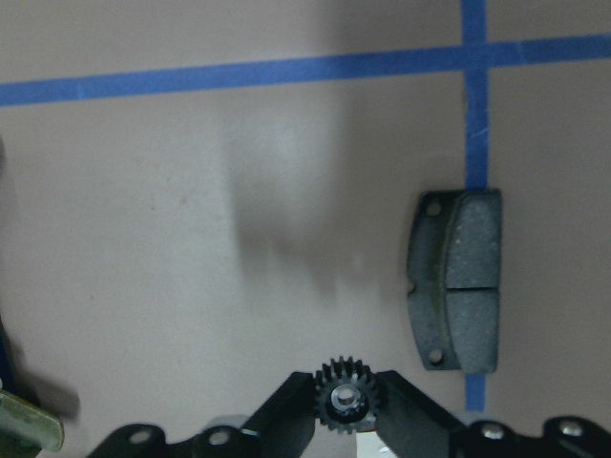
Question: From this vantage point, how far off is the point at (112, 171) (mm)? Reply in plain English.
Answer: The distance from the camera to the point at (112, 171) is 203 millimeters.

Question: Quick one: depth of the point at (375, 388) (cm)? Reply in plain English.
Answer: In camera coordinates, the point at (375, 388) has a depth of 14.1 centimeters.

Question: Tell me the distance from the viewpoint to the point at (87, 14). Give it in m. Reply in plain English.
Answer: The point at (87, 14) sits 0.187 meters from the camera.

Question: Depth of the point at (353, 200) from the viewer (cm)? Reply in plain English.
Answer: Relative to the camera, the point at (353, 200) sits at a depth of 20.1 centimeters.

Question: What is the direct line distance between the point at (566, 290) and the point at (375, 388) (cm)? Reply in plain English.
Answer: As the crow flies, the point at (566, 290) to the point at (375, 388) is 12.2 centimeters.

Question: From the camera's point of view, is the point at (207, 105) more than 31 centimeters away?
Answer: Nope.

